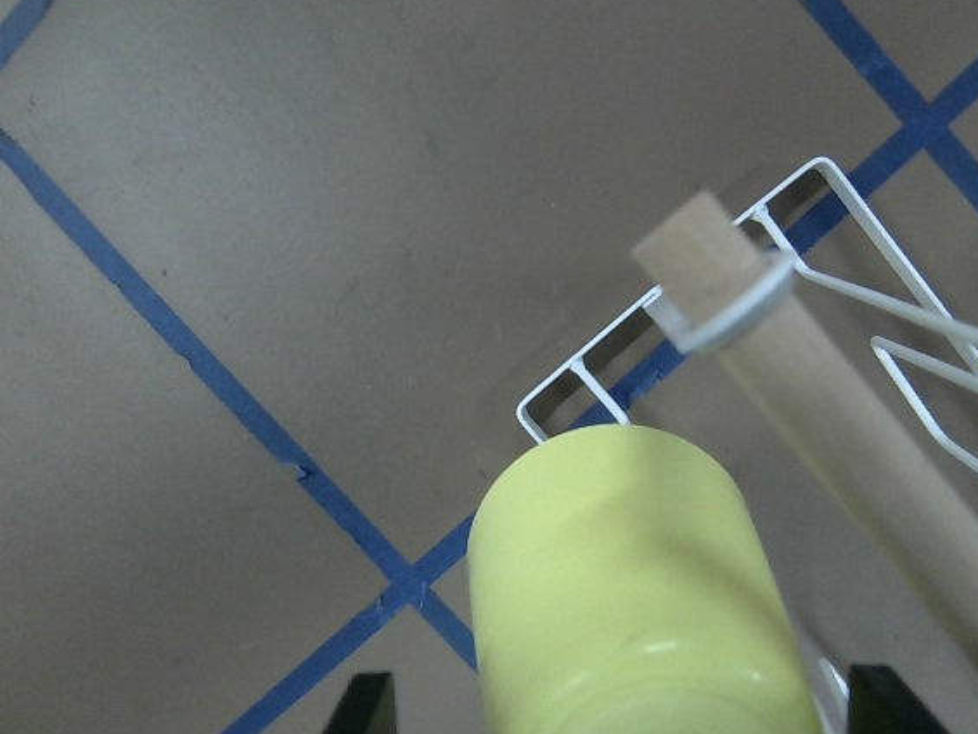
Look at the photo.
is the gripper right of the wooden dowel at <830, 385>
no
